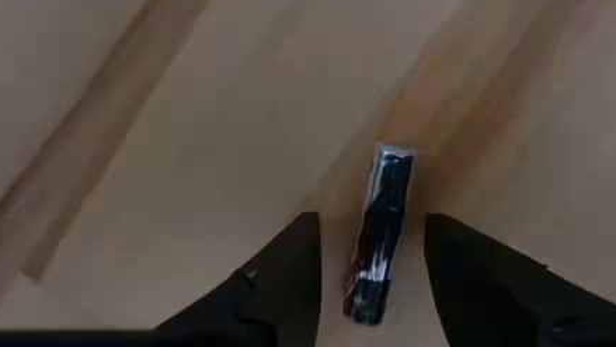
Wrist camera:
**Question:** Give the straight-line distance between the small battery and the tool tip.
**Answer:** 2 mm

